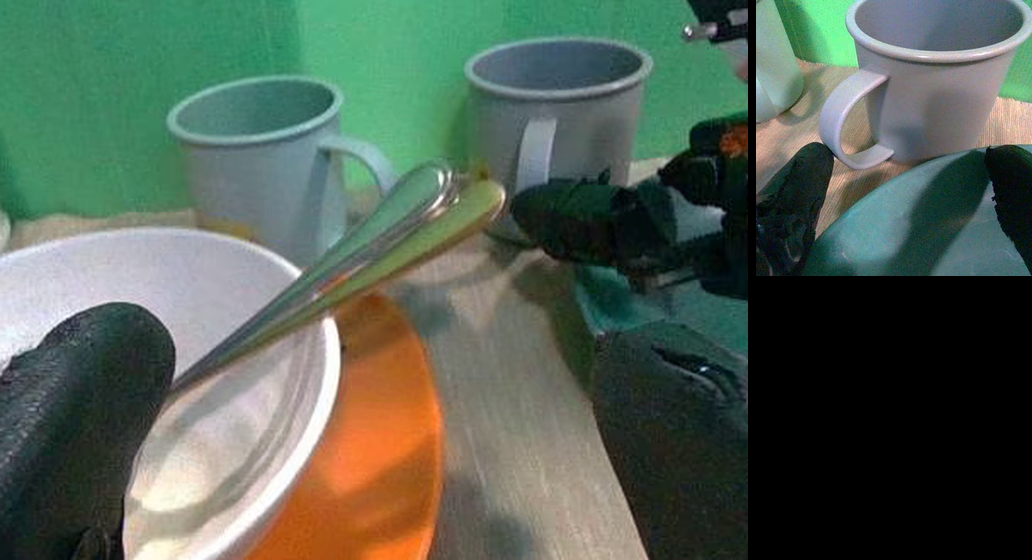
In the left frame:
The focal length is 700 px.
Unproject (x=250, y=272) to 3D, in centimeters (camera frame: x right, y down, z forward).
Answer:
(-4.1, -0.2, 22.6)

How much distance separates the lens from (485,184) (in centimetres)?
19.3

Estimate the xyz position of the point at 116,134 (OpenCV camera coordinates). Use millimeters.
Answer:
(-149, -84, 388)

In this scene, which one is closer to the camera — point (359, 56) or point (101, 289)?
point (101, 289)

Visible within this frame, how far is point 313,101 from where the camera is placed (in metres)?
0.350

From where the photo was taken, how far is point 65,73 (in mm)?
367

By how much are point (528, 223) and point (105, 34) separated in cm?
24.2

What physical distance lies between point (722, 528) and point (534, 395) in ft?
0.615

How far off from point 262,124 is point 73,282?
0.157 m

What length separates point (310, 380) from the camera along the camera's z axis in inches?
7.36

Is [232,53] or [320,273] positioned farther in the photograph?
[232,53]

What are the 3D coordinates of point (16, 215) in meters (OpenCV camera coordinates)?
(-0.220, -0.040, 0.406)

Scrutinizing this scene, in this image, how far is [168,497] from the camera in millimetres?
215

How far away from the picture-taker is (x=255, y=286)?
224 millimetres

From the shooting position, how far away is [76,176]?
0.398 metres

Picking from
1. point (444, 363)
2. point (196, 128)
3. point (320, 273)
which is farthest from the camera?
point (196, 128)

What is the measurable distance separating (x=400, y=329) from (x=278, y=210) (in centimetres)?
8.4

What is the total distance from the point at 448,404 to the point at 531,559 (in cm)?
6.7

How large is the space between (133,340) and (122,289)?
16.6 cm

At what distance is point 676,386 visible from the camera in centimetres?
8.2

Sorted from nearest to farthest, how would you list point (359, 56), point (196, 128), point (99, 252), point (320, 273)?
point (320, 273) → point (99, 252) → point (196, 128) → point (359, 56)

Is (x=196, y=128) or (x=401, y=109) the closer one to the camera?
(x=196, y=128)

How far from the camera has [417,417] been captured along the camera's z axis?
0.237 metres
